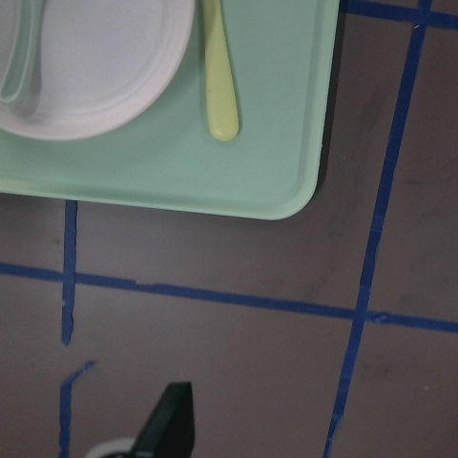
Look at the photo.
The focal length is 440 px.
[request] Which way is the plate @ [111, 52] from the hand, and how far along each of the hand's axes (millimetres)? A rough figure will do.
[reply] Left 143 millimetres, up 168 millimetres and forward 174 millimetres
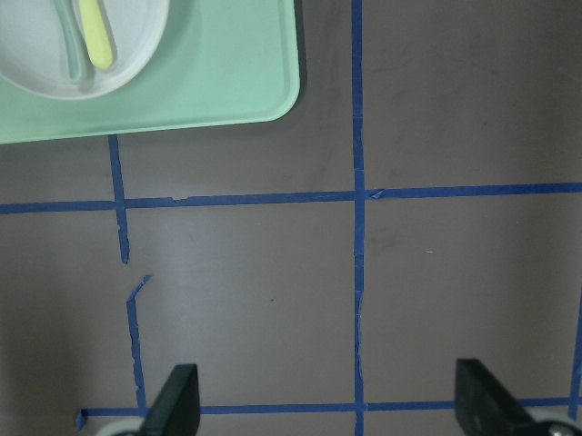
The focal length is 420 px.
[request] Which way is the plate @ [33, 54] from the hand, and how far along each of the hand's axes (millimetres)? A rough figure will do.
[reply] Left 263 millimetres, up 190 millimetres and forward 261 millimetres
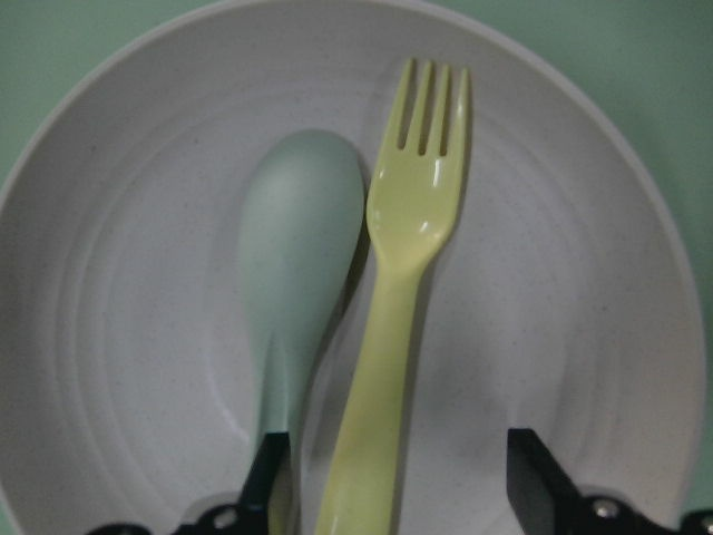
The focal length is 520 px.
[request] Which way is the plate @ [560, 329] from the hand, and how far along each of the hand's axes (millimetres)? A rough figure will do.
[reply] Right 45 millimetres, up 42 millimetres and back 10 millimetres
